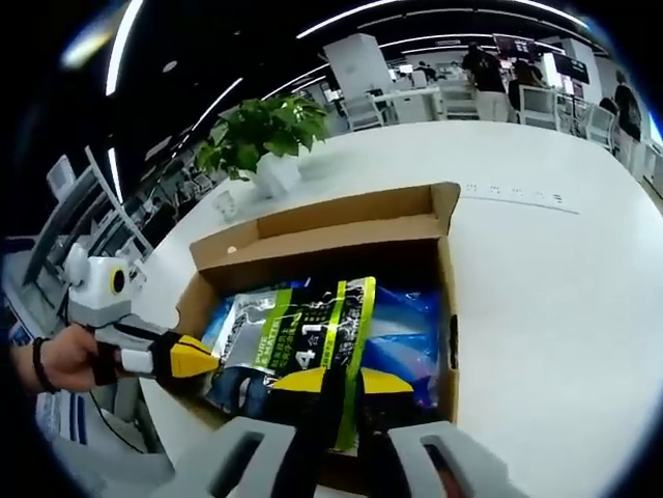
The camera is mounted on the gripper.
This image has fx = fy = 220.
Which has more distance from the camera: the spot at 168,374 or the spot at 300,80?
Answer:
the spot at 300,80
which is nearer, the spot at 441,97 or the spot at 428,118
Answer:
the spot at 441,97
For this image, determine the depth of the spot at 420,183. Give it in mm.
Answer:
368 millimetres
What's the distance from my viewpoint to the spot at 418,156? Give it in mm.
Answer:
465 millimetres
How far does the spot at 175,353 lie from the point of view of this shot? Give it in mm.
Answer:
136 millimetres
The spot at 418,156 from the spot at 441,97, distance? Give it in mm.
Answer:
2592 millimetres
